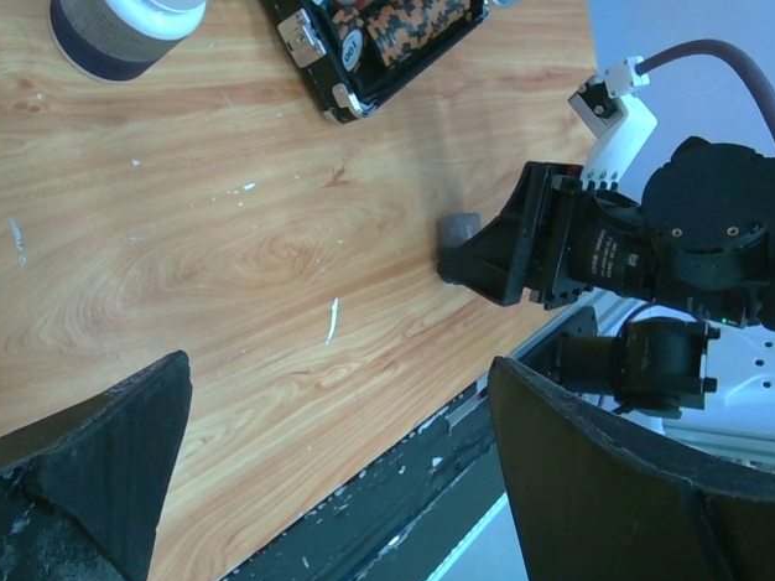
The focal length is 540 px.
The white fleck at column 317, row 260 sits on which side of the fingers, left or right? left
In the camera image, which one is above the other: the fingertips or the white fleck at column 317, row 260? the white fleck at column 317, row 260
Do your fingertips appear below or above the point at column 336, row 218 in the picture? below
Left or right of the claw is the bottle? left
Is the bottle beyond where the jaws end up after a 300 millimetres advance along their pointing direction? no
